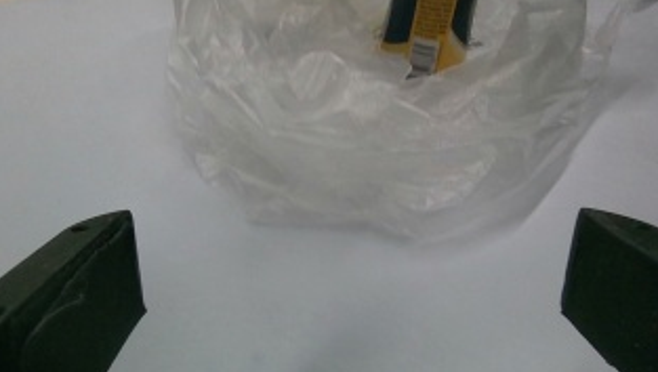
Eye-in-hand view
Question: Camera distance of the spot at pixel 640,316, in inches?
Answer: I'd say 3.0 in.

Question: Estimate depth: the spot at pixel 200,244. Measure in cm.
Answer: About 19.9 cm.

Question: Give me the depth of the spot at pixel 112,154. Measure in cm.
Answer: Approximately 23.6 cm.

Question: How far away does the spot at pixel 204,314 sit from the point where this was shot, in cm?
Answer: The depth is 17.5 cm.

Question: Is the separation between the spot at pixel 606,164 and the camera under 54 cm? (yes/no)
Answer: Yes.

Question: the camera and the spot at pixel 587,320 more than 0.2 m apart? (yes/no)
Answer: No.

